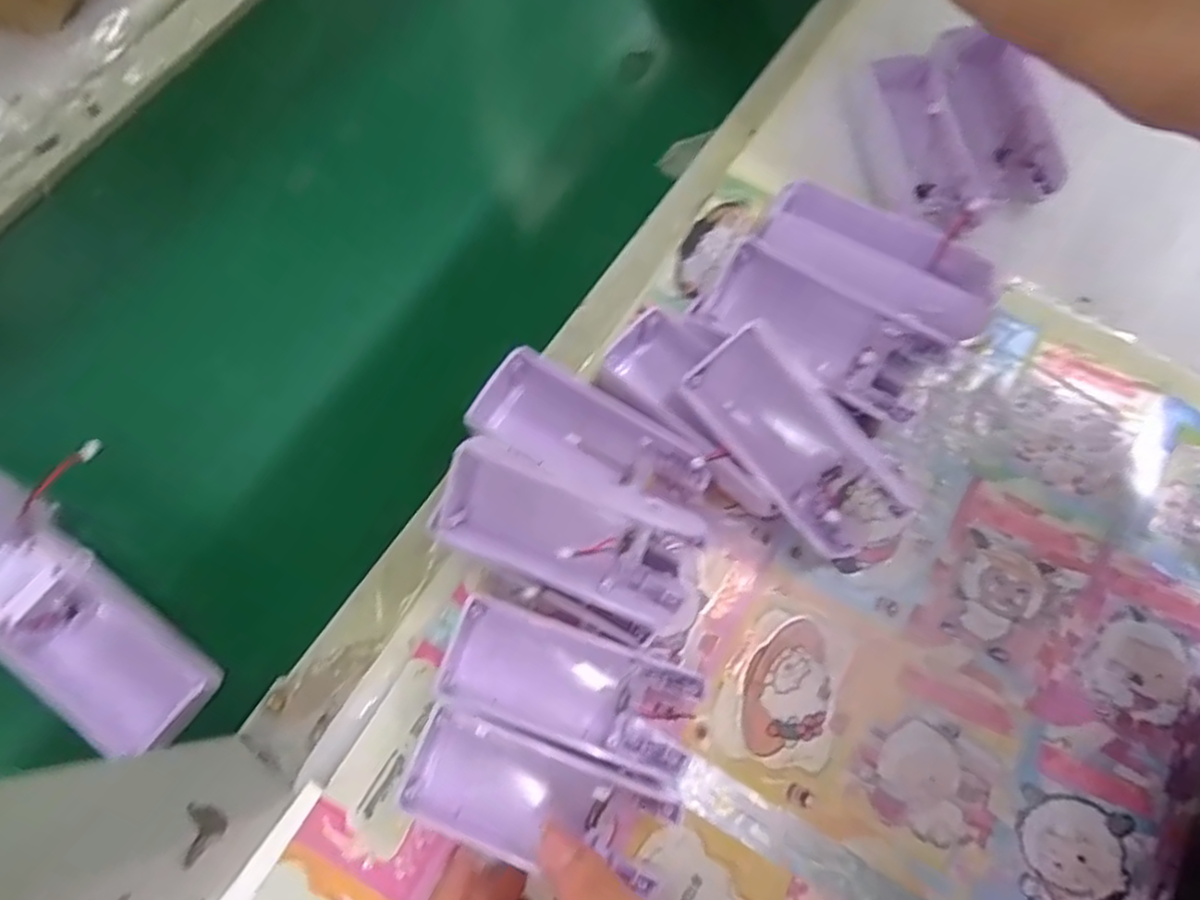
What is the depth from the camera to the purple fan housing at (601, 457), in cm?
32.9
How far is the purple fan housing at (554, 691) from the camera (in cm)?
29.7
